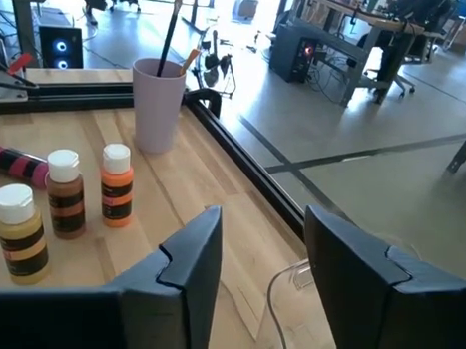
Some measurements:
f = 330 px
How far sideways must you move the gripper to be aligned with the white cap at x=14, y=207? Answer: Left by 18.9 cm.
How much does the wrist need to advance for the fingertips to be even with the orange bottle at x=116, y=170? Answer: 21.9 cm.
fingertips—the brown bottle at x=65, y=183 distance? Answer: 27.4 cm.
What left-right shift would put the TCP in line with the orange bottle at x=116, y=170? Answer: Left by 14.0 cm.
How far are the fingers' ends from the purple cup? Answer: 38.7 cm.
If the gripper moves 27 cm in the direction it points, is it still short of the white cap at x=14, y=207, or not? Write 1 for yes and 0 for no. Answer: 0
